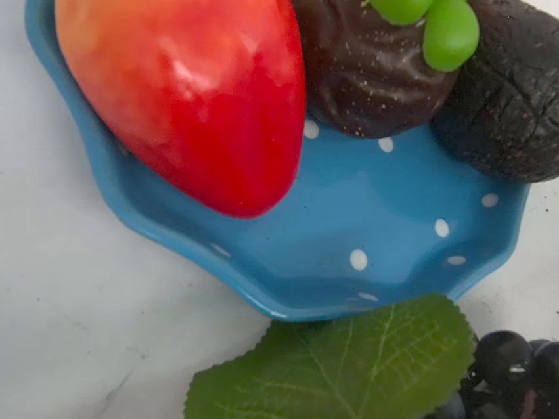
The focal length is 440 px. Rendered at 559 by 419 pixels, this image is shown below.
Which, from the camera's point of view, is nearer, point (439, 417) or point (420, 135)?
point (439, 417)

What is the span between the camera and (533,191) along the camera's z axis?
214 mm

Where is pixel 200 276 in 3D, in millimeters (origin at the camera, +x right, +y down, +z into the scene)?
(-24, 20, 145)

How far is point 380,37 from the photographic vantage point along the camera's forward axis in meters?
0.123

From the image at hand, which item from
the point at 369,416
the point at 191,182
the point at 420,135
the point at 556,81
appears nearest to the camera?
the point at 369,416

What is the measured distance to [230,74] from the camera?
0.343ft

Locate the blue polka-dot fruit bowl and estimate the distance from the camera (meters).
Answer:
[365, 234], 0.160 meters

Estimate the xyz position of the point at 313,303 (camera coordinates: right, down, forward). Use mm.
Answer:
(11, 27, 134)

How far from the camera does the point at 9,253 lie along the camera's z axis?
13.0cm

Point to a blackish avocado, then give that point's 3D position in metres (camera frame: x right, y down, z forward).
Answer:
[523,90], at (0.082, -0.037, 0.139)

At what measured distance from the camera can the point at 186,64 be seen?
0.327ft

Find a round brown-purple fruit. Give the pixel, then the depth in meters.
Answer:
(358,62), 0.127 meters

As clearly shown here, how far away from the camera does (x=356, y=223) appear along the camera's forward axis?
16.0cm

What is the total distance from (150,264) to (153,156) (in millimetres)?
40

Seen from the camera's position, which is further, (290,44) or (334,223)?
(334,223)

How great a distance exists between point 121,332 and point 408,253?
0.101m

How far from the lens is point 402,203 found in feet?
0.556

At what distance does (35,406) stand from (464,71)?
16.2 centimetres

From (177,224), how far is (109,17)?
0.164ft

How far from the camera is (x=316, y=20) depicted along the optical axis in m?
0.131

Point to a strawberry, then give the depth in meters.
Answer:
(188, 69), 0.100 meters
